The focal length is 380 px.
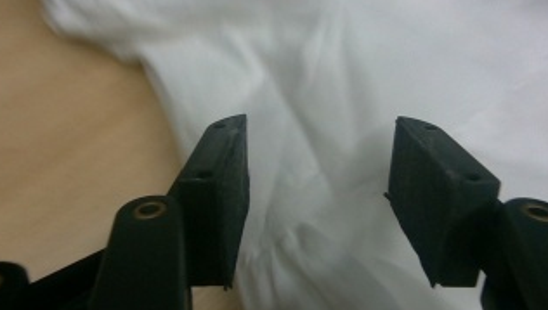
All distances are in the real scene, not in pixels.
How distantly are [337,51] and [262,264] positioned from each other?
0.390ft

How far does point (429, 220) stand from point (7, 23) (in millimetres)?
261

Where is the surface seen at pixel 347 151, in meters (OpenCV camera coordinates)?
(0.035, -0.002, 0.175)

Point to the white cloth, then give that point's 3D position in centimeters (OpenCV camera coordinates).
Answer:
(326, 90), at (2.7, -3.3, 19.1)

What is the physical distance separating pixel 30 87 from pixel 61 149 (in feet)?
0.157

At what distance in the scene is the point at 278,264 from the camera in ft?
0.505

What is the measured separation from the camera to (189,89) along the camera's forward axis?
0.634 ft

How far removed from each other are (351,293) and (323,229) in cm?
2.8

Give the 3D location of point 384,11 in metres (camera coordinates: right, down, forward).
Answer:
(0.067, -0.087, 0.222)

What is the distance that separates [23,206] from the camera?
0.170 metres

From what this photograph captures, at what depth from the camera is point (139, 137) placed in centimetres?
18.5

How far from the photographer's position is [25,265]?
0.519ft

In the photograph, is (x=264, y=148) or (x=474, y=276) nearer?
(x=474, y=276)

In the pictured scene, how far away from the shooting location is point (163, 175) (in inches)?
6.87

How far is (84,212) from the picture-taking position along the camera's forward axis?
6.61 inches

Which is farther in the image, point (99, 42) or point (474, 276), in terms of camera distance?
point (99, 42)

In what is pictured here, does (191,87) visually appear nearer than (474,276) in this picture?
No

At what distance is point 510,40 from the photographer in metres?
0.209
